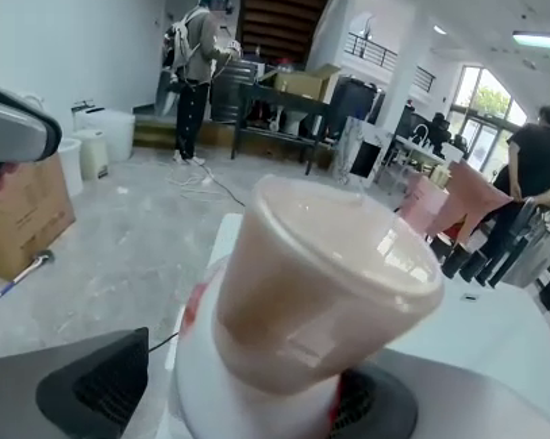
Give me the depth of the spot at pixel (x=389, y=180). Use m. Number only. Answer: 3.22
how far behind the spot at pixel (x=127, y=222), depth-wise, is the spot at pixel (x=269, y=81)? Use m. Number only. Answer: 1.37
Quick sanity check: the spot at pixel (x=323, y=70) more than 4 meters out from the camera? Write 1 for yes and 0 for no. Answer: 0
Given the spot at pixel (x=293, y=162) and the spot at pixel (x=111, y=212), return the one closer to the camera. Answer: spot at pixel (x=111, y=212)
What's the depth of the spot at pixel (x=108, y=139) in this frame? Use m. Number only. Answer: 1.49
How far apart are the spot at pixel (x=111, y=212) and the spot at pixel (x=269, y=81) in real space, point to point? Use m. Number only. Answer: 2.44
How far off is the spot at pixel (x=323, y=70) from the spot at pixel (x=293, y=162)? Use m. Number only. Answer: 1.32
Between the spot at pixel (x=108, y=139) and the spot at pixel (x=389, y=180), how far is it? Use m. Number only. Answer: 3.81
